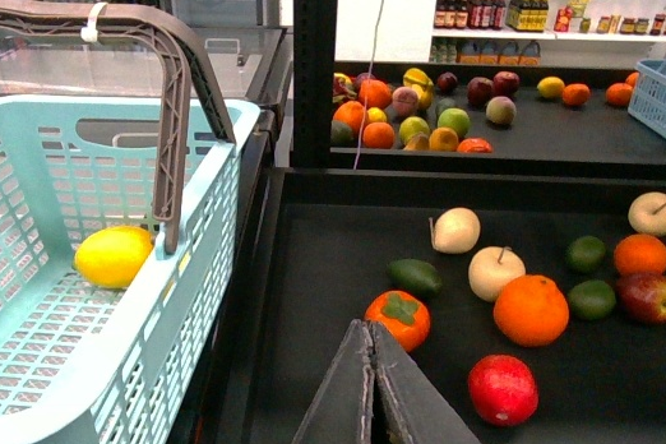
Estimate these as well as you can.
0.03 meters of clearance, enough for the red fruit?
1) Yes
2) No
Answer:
2)
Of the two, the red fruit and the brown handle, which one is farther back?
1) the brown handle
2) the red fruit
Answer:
2)
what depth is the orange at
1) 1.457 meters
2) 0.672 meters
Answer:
2)
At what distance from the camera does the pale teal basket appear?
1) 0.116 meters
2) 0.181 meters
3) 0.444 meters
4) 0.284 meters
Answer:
2)
